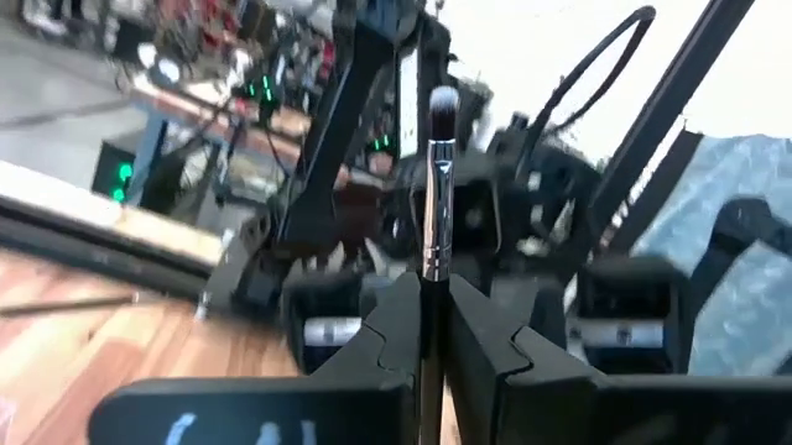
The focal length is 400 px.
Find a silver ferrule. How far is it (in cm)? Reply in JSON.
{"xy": [438, 210], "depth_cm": 9.4}
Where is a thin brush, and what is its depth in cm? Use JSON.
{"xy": [436, 177], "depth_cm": 9.2}
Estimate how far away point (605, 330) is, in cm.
18.8
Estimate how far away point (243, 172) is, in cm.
241.2
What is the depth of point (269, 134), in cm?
143.8
